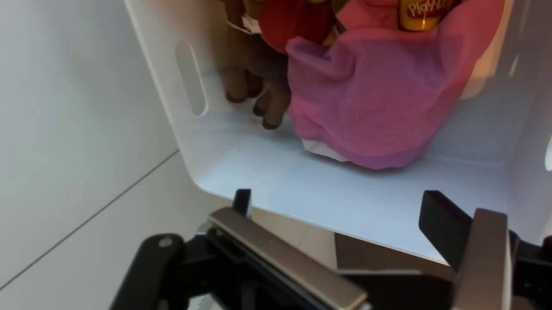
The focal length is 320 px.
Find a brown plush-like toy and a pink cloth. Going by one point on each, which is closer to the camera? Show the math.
Brown plush-like toy: at (261, 63), depth ≈ 40.3 cm
Pink cloth: at (376, 86), depth ≈ 31.3 cm
Comparison: 31.3 < 40.3
Closer to the camera: pink cloth
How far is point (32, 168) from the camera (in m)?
0.58
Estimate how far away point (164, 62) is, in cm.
37.6
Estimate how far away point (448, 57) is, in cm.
26.9
